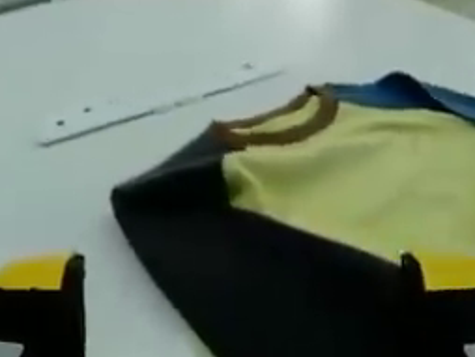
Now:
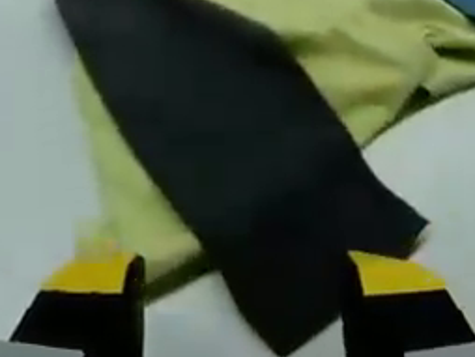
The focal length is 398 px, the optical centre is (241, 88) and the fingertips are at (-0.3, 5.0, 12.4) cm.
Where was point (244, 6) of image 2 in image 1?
[364, 232]
